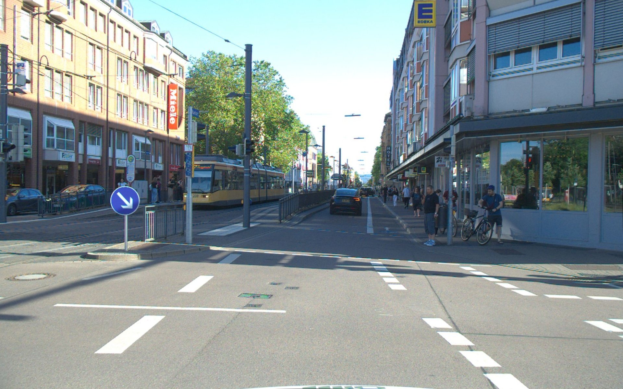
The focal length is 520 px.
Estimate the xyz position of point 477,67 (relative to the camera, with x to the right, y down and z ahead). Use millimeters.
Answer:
(5196, -3824, 16966)

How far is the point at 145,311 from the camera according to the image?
6.63 meters

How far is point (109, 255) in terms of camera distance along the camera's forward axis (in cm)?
1082

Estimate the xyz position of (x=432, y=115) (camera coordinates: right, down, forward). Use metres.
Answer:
(6.41, -4.01, 28.99)

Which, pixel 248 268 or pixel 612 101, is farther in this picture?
pixel 612 101

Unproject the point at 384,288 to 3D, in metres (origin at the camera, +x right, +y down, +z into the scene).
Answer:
(1.09, 1.49, 8.48)

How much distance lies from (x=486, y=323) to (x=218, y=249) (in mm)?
7811

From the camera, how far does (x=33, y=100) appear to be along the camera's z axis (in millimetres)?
36804

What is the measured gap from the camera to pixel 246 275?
939 cm

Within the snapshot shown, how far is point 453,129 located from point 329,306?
10228mm

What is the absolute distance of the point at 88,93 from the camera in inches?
1727

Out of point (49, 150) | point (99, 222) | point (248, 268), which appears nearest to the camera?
point (248, 268)

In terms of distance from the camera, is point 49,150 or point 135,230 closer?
point 135,230

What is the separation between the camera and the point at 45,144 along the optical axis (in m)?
38.3

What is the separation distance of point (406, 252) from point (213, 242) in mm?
5047

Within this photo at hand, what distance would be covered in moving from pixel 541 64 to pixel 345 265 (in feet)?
30.9

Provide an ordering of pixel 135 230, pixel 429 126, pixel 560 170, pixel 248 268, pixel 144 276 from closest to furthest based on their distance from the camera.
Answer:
pixel 144 276 → pixel 248 268 → pixel 135 230 → pixel 560 170 → pixel 429 126

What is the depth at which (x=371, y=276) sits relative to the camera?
9.67 metres

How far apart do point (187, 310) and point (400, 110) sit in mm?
57153

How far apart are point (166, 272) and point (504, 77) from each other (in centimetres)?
1210

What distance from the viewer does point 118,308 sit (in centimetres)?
666

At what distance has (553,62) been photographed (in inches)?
609

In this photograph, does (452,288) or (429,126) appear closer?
(452,288)
